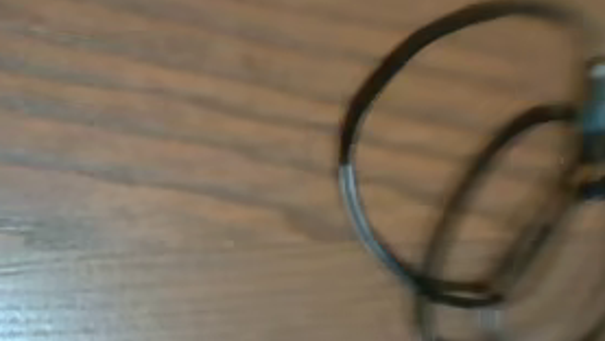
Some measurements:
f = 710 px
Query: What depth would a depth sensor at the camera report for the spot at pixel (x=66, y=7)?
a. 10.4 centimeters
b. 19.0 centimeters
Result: b. 19.0 centimeters
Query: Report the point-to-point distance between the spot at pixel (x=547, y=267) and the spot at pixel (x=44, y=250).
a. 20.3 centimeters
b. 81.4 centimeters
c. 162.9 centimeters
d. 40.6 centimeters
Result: a. 20.3 centimeters
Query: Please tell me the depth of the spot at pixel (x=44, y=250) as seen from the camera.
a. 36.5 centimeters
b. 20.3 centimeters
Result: b. 20.3 centimeters
